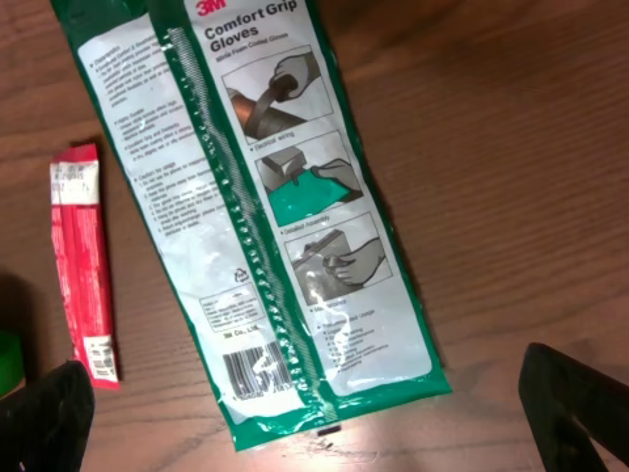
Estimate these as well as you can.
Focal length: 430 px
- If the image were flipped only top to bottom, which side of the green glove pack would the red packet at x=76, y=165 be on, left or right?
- Left
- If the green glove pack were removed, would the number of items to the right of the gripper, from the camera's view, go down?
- No
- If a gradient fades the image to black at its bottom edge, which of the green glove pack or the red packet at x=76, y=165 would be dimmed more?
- The red packet
